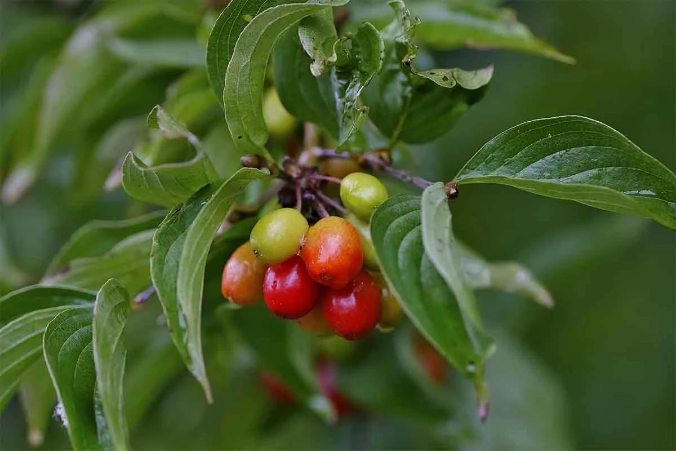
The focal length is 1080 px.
**Question:** Where along the depth axis is the cornelian cherry fruit @ x=332, y=251, counting from the camera? Give it in inches. A rough figure will do.
**Answer:** 10

**Question:** Find the depth of the green unripe berry @ x=278, y=235. Give it in inches. A rough figure will do.
**Answer:** 10

**Question:** For a 0.98 inches opening, is the green unripe berry @ x=278, y=235 narrow enough?
**Answer:** Yes.

**Question:** 1 inch of clearance, enough for the cornelian cherry fruit @ x=332, y=251?
**Answer:** Yes.

**Question:** From the camera, how far is the leaf with holes @ x=190, y=263? Give it in inches. A rough figure will do.
**Answer:** 10

